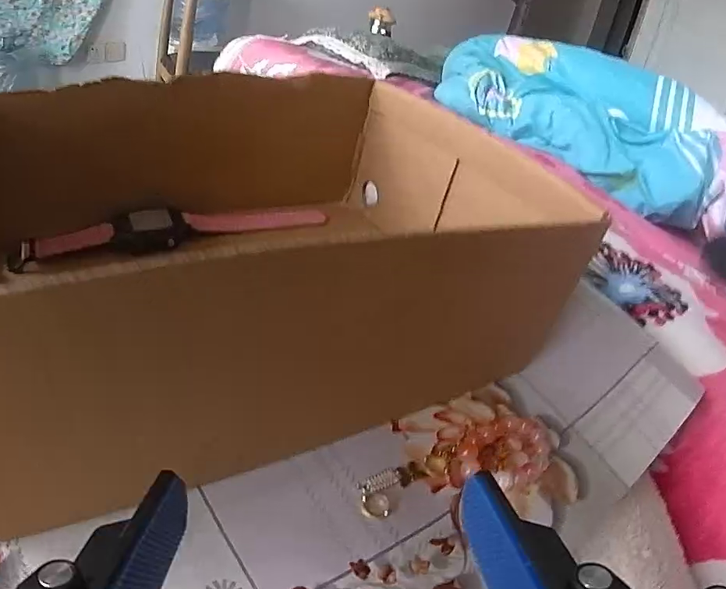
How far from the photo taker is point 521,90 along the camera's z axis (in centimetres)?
73.1

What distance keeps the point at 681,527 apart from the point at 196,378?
348 mm

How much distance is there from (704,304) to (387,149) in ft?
1.16

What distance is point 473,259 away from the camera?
0.544 feet

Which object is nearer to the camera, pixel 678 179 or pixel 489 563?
pixel 489 563

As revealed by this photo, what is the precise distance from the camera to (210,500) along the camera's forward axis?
0.17 m

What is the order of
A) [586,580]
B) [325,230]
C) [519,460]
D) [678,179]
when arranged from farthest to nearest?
[678,179]
[325,230]
[519,460]
[586,580]

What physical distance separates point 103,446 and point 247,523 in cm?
6.8

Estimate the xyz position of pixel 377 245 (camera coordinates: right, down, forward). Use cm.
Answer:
(0.4, -1.4, 13.4)

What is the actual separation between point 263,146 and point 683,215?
62.6 cm

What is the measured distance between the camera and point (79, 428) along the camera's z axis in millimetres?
115

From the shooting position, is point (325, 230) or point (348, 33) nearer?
point (325, 230)

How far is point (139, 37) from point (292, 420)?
2048mm

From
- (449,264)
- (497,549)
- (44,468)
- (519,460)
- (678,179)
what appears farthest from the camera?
(678,179)

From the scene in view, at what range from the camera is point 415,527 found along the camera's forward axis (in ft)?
0.59

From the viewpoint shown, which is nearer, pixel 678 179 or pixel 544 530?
pixel 544 530

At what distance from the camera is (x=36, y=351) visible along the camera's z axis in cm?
9.3

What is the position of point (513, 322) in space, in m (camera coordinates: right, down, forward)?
(0.072, 0.012, 0.223)

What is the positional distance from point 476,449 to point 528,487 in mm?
33

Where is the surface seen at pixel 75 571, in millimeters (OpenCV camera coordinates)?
(-50, 47, 62)

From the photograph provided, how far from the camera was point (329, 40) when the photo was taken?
0.88 metres

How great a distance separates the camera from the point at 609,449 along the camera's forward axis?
9.58 inches

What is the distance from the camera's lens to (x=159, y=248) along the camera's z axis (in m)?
0.29
